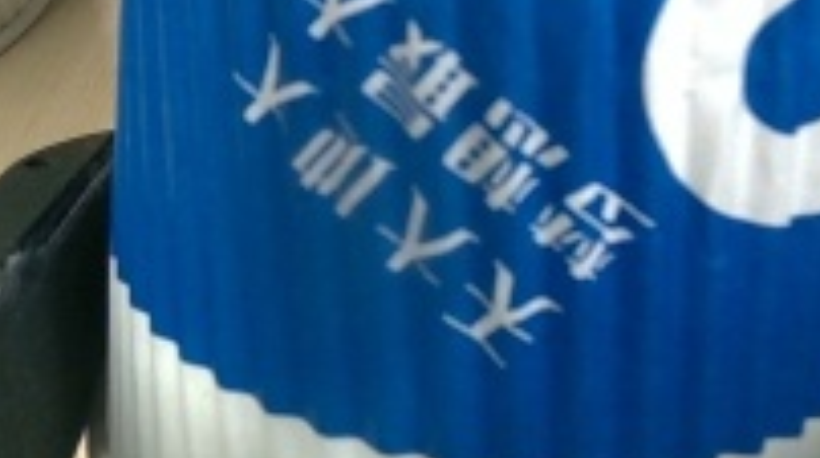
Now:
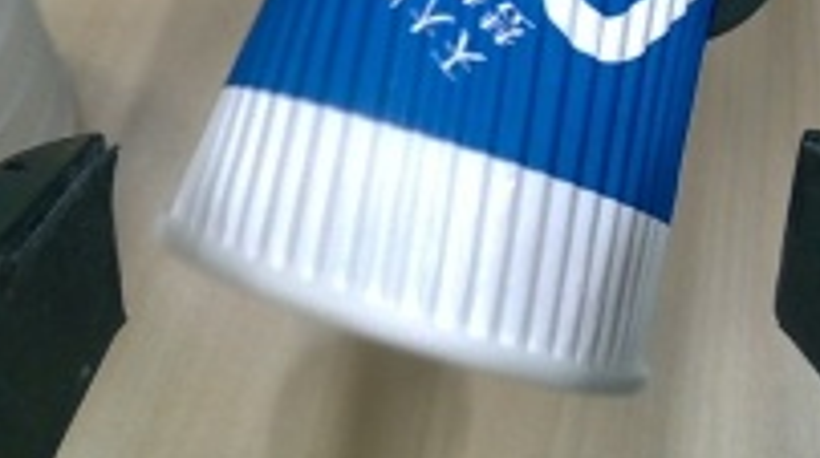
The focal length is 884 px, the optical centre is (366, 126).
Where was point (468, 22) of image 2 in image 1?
moved
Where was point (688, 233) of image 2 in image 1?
hidden
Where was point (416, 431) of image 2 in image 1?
hidden
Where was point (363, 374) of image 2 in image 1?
hidden
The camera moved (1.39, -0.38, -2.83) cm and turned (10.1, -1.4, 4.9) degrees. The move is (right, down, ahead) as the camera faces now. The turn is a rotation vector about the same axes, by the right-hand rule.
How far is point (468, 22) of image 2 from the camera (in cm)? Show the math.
Same point in image 1: it moved, so can't triangulate
Estimated depth ≈ 10.4 cm
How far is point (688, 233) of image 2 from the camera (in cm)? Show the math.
Same point in image 1: hidden, so can't triangulate
Estimated depth ≈ 20.0 cm
